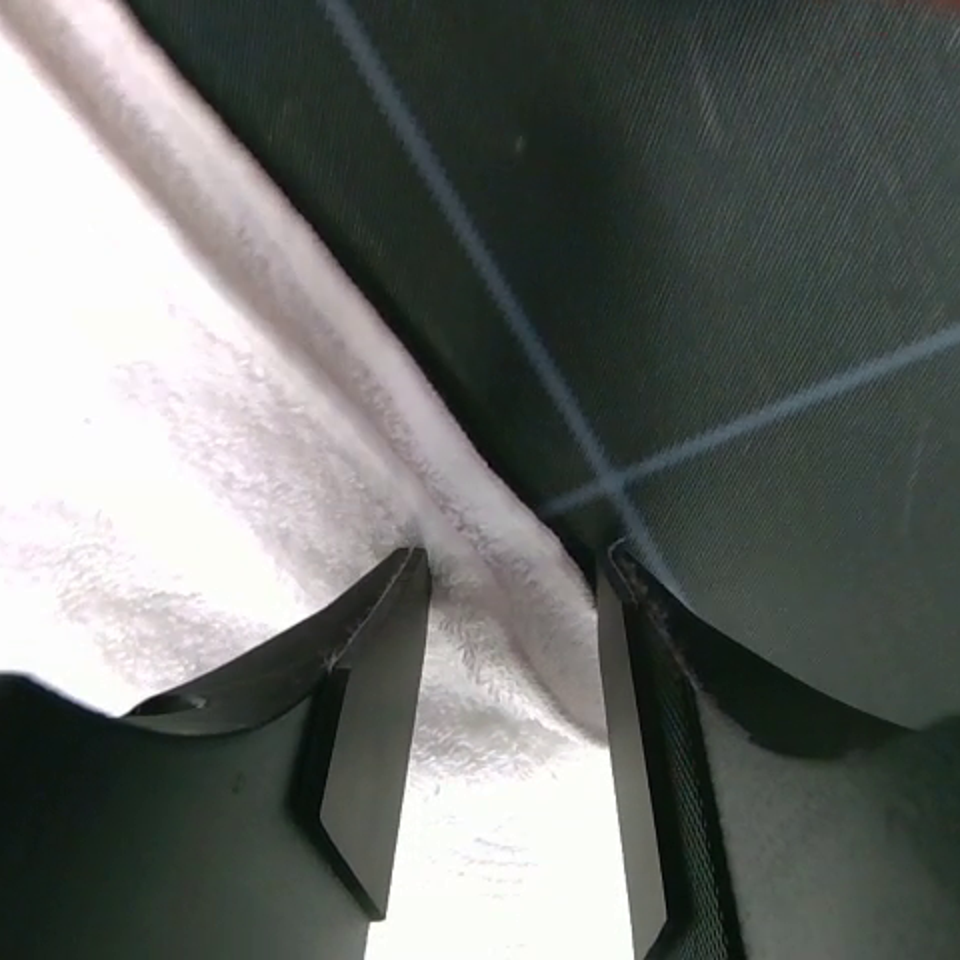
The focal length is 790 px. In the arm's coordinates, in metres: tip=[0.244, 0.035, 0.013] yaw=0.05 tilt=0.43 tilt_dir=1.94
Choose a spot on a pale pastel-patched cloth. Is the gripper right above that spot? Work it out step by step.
Pale pastel-patched cloth: pixel (157, 431)
Where the gripper would land: (508, 573)
Gap right in the picture: about -0.062 m
Gap up in the picture: about 0.028 m
Picture right, in the arm's axes = (cos(yaw), sin(yaw)) = (cos(0.05), sin(0.05)) = (0.999, 0.050)
Picture up, in the arm's axes = (-sin(yaw), cos(yaw)) = (-0.050, 0.999)
Move = gap right * picture right + gap up * picture up = -0.062 * (0.999, 0.050) + 0.028 * (-0.050, 0.999) = (-0.063, 0.025) m
Goal = tip + move = (0.244, 0.035) + (-0.063, 0.025) = (0.181, 0.060) m
Distance to move = sqrt((-0.063)^2 + 0.025^2) = 0.068 m
Lined up (within 0.02 m)? 0.068 >= 0.02, so no
